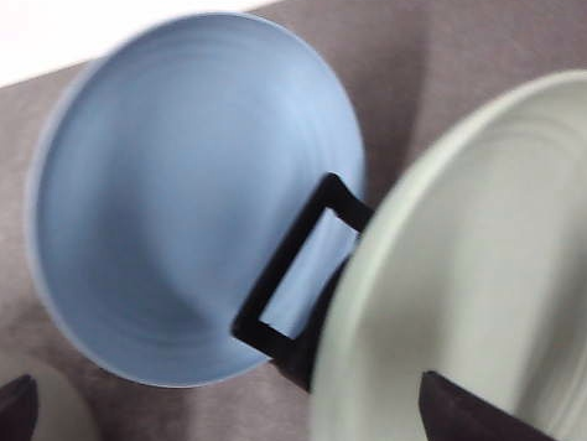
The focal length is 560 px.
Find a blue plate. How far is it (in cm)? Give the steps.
Location: (185, 150)
Opposite edges: (90, 357), (280, 27)
Span in the image = √((280 − 90)² + (357 − 27)²) = 381 px
Real span ≈ 19.2 cm
Depth = focal length × real span ÷ span in the image = 560 × 19.2 ÷ 381 = 28.2 cm
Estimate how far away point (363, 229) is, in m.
0.338
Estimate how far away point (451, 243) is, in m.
0.200
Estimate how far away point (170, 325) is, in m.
0.319
